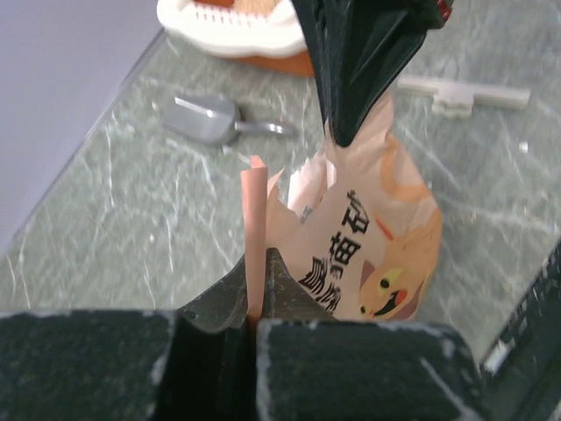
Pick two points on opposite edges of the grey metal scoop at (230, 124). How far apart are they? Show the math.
Actual size ≈ 6.4 cm
Endpoints: (230, 98), (230, 141)
Apparent size = 141 - 98 = 43 px
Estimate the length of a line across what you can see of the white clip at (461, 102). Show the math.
Actual size ≈ 4.4 cm
Endpoints: (460, 117), (464, 82)
Apparent size = sqrt((464 - 460)^2 + (117 - 82)^2) = 35 px
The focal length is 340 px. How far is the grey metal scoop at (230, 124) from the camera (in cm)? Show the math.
Depth = focal length * actual size / apparent size = 340 * 6.4 / 43 = 50.6 cm
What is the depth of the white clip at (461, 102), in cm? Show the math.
Depth = focal length * actual size / apparent size = 340 * 4.4 / 35 = 42.7 cm
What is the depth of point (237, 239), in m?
0.471
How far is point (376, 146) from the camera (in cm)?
21.6
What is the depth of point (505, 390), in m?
0.317
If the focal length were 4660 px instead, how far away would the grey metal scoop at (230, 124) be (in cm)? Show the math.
Depth = focal length * actual size / apparent size = 4660 * 6.4 / 43 = 693.6 cm
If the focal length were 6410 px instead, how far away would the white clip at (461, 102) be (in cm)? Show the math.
Depth = focal length * actual size / apparent size = 6410 * 4.4 / 35 = 805.8 cm
